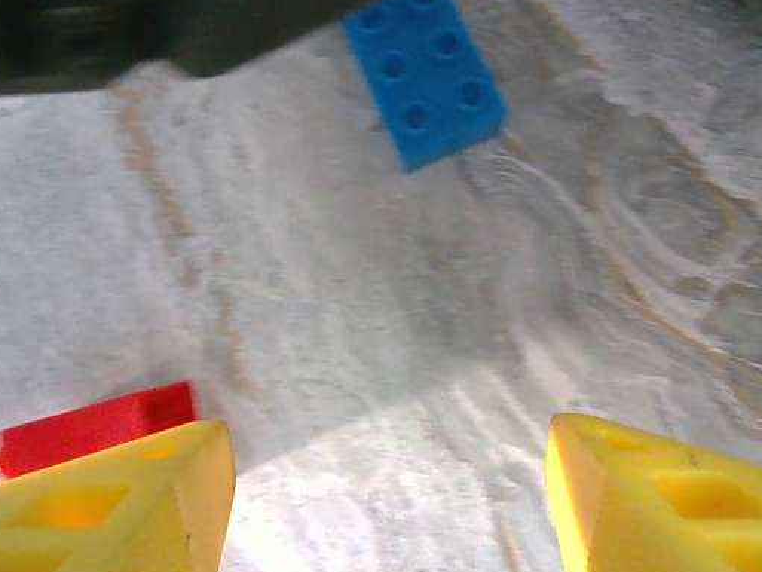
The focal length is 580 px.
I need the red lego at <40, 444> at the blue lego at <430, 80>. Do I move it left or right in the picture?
Right.
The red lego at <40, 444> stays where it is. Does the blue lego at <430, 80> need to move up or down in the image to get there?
Down.
